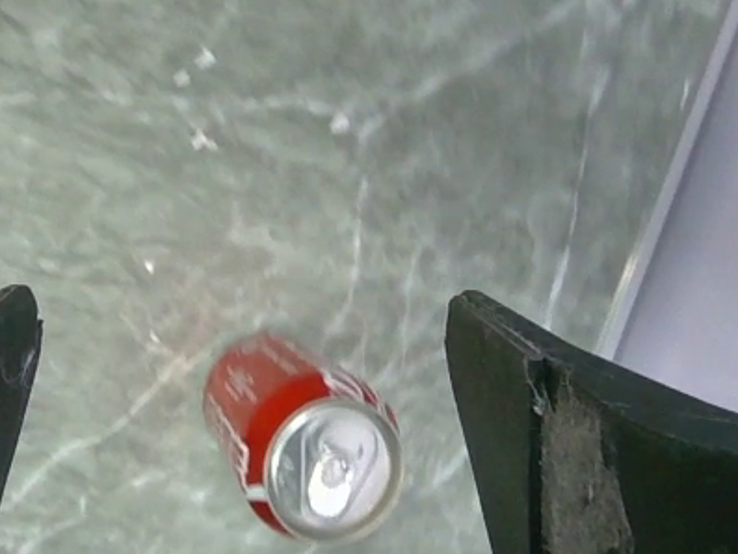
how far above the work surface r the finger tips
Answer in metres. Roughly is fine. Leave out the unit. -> 0.22
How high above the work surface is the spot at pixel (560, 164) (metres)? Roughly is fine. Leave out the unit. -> 0.00
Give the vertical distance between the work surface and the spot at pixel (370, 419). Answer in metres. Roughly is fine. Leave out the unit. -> 0.11
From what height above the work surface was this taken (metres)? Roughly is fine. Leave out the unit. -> 0.37
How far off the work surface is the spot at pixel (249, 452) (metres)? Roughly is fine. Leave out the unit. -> 0.10
